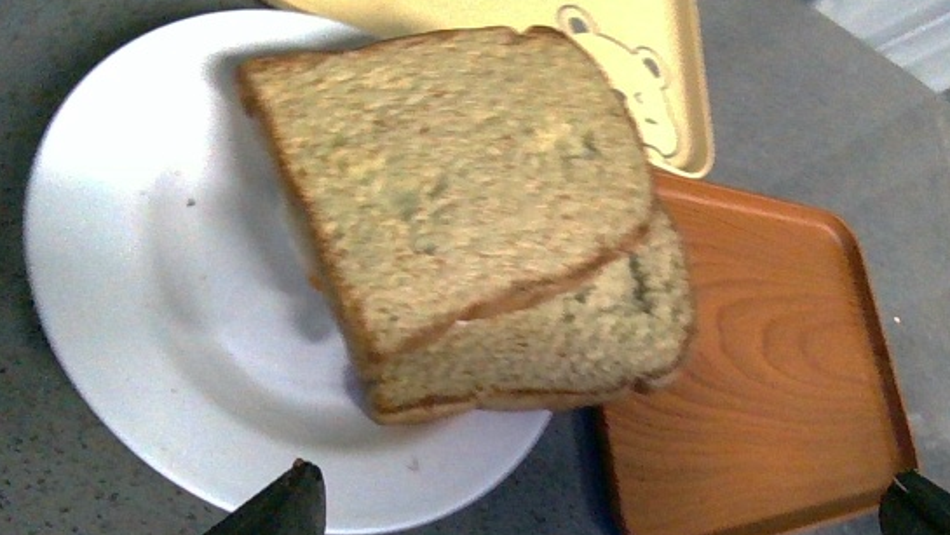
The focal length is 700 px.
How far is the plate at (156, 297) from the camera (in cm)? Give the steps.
Real size ≈ 17.9 cm
Opposite edges: (133, 40), (375, 534)
Size in the image = √((375 - 133)² + (534 - 40)²) = 550 px
Distance = focal length × real size / size in the image = 700 × 17.9 / 550 = 22.8 cm
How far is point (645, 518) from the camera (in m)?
0.338
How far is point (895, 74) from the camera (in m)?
0.742
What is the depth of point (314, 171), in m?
0.226
